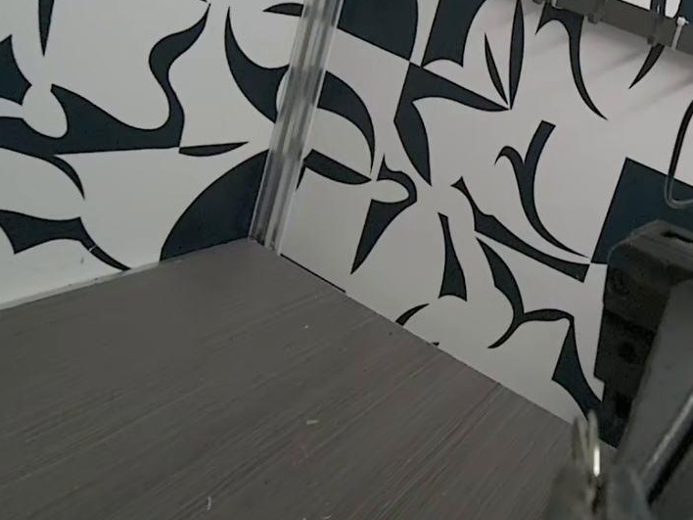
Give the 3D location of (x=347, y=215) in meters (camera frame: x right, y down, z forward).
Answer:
(0.009, -0.061, 1.004)

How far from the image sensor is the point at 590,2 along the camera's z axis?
691 millimetres

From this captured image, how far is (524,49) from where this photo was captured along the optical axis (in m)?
0.785

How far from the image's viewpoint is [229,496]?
631 mm

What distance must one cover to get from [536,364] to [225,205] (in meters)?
0.473

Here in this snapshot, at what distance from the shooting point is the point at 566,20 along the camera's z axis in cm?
74.1

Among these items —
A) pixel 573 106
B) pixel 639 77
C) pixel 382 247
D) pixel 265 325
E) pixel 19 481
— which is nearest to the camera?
pixel 19 481

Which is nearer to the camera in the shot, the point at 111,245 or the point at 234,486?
the point at 234,486

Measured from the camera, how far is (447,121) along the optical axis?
87.4 cm

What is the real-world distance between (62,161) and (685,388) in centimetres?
78.1

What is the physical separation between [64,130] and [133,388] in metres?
0.262

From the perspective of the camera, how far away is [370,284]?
1.000 m

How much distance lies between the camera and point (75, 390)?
2.368 ft

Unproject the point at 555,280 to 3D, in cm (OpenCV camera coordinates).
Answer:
(26.0, 3.0, 82.1)

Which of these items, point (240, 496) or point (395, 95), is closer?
point (240, 496)

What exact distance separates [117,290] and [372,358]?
0.281 metres

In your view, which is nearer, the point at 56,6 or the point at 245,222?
the point at 56,6

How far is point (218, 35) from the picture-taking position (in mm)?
876

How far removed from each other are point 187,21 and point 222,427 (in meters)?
0.426

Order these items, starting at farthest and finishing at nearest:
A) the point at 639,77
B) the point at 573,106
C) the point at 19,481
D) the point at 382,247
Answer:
1. the point at 382,247
2. the point at 573,106
3. the point at 639,77
4. the point at 19,481

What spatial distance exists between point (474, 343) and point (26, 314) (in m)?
0.474

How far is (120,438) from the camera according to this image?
0.677 meters

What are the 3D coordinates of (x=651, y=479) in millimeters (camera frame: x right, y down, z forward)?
(56, 40, 121)
